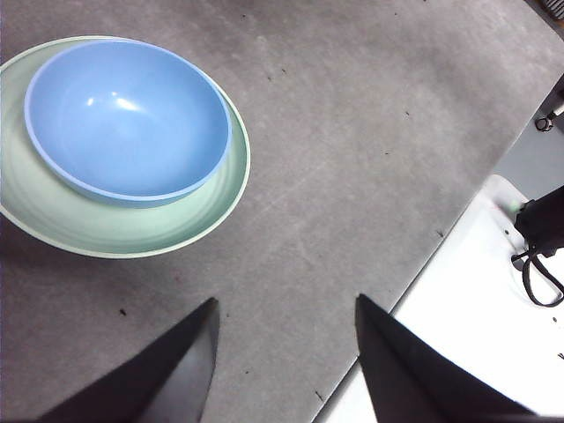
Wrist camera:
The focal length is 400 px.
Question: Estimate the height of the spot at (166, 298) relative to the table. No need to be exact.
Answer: 0 mm

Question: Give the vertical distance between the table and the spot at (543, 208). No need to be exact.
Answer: 29 mm

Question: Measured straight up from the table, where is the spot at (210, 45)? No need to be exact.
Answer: 0 mm

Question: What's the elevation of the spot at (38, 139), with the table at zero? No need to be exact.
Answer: 30 mm

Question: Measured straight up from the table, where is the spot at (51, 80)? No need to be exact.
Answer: 40 mm

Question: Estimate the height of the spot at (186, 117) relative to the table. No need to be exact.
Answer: 18 mm

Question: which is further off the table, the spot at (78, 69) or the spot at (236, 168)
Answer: the spot at (78, 69)

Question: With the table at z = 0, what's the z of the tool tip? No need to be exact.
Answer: 194 mm

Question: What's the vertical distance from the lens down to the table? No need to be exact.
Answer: 308 mm

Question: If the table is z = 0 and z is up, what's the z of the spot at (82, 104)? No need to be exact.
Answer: 17 mm

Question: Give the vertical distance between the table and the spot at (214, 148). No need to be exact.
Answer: 27 mm

